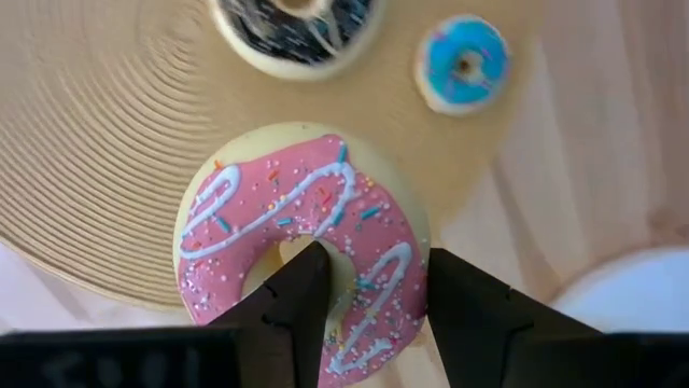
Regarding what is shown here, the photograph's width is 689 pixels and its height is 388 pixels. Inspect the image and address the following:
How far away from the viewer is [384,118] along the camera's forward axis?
0.20m

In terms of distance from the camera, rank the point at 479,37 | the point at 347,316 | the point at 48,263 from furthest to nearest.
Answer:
the point at 48,263 > the point at 479,37 > the point at 347,316

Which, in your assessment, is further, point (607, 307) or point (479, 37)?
point (607, 307)

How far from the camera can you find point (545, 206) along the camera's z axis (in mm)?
229

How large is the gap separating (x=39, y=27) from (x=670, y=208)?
0.40 metres

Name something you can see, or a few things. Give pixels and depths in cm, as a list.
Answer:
- pink-iced donut [292, 217]: 9.2 cm

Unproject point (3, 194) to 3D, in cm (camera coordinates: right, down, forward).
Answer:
(-21.2, -0.2, 21.3)

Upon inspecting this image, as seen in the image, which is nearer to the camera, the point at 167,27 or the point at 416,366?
the point at 167,27

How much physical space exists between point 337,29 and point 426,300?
0.419 ft

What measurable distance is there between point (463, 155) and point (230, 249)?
16.1cm

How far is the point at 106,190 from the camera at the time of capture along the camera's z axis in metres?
0.21

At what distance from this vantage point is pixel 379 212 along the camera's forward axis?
0.289ft

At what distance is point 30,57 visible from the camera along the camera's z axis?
0.19 m

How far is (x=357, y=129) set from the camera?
8.10 inches

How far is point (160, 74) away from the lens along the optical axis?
0.629ft

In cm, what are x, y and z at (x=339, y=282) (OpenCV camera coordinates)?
(-0.2, 2.3, 9.2)

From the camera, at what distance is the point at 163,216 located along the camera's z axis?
0.726ft

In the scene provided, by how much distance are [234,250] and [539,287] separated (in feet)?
0.77
